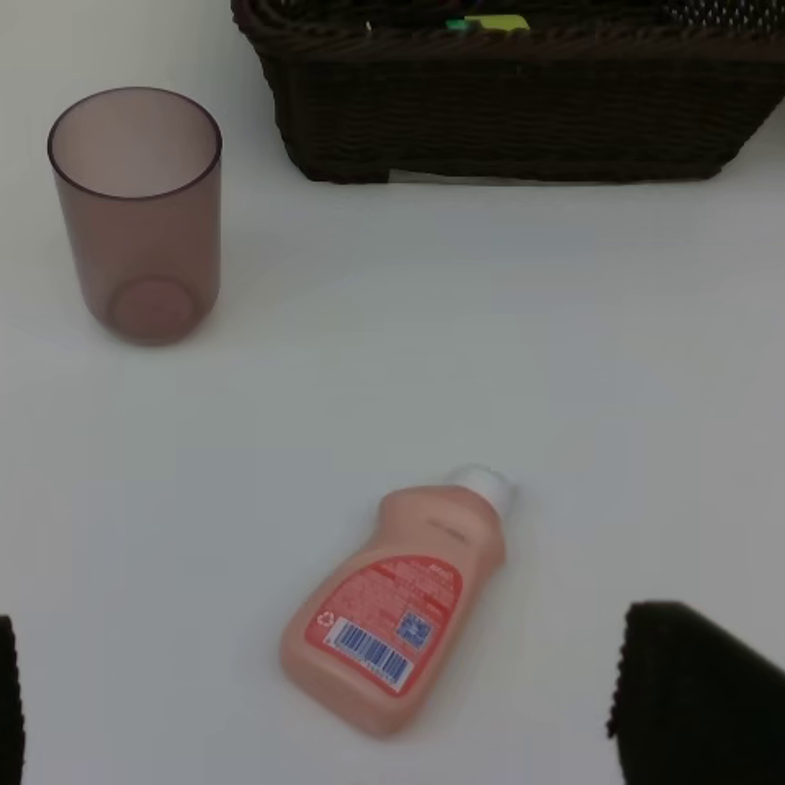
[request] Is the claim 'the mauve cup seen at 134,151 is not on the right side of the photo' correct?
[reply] Yes
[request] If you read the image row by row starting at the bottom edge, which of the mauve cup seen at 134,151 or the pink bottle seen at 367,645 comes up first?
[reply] The pink bottle
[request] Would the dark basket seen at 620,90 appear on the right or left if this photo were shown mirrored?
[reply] Left
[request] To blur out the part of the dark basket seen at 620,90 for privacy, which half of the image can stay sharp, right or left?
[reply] Left
